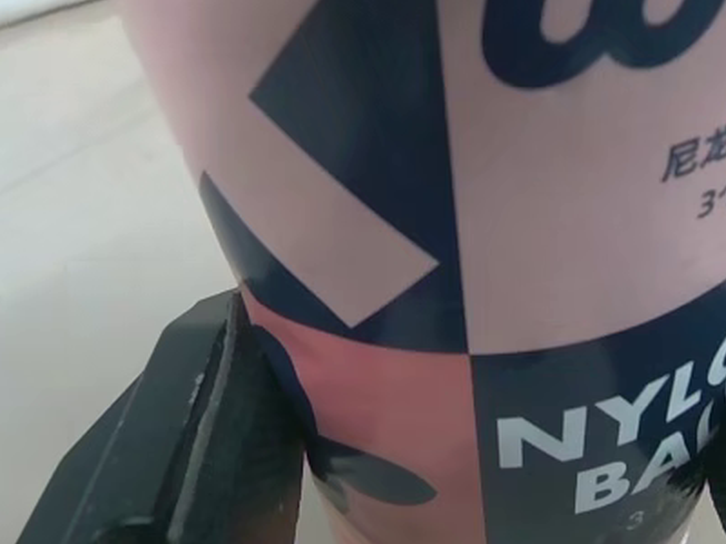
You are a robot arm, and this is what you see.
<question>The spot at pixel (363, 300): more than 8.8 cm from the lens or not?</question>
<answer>no</answer>
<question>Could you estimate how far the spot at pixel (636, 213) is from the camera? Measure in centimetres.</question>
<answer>5.1</answer>
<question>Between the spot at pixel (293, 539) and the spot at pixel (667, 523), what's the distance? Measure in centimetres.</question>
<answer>4.1</answer>
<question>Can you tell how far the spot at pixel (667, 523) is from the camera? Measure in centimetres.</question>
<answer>7.7</answer>
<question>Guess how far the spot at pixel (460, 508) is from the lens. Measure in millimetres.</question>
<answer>69</answer>
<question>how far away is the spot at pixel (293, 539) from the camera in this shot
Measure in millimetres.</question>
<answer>79</answer>
